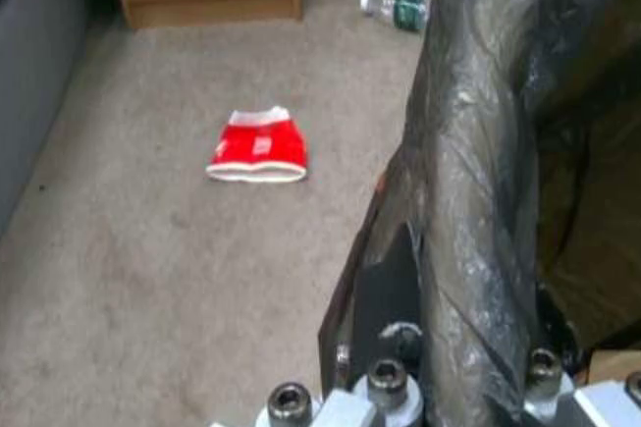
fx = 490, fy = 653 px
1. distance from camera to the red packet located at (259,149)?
roughly 781 millimetres
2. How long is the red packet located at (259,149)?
roughly 143 millimetres
